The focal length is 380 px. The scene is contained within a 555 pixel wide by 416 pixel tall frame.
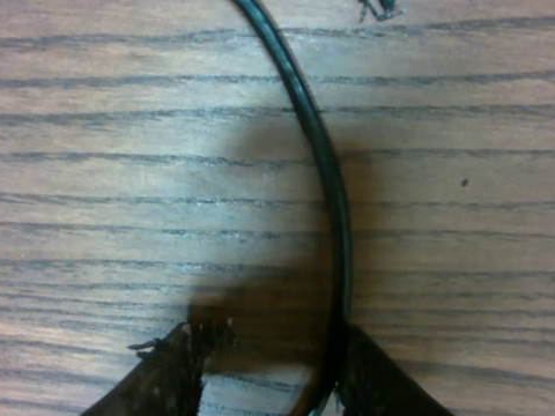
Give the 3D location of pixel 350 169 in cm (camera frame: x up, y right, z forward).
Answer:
(1.0, 1.8, 9.2)

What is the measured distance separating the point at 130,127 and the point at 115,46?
0.064ft

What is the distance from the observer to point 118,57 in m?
0.090

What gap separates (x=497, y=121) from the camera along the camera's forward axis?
0.090 metres

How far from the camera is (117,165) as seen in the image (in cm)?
9.3

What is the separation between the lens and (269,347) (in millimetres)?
99

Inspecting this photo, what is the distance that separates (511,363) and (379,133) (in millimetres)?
70

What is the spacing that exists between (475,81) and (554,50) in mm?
19

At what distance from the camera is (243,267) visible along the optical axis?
96 mm

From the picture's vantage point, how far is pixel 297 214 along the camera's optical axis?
94 mm

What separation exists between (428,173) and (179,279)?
0.223ft

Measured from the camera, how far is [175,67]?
90mm

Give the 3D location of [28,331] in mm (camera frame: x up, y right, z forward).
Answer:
(-33, -67, 100)

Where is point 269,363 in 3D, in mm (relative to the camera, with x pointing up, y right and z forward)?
(-41, -2, 100)

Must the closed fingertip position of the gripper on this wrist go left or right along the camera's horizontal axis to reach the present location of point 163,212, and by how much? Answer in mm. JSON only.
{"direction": "left", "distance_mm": 28}

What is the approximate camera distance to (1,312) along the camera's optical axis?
99mm

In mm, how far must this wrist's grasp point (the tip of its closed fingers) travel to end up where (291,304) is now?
11

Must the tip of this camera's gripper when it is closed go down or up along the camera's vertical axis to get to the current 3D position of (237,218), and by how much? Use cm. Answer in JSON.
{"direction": "up", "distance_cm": 3.2}

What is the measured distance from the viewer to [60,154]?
0.306ft

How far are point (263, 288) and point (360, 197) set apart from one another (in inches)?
1.33

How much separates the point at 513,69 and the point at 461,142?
0.81 inches

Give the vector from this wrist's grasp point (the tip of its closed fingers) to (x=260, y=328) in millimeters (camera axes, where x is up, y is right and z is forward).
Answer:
(3, -4, 3)
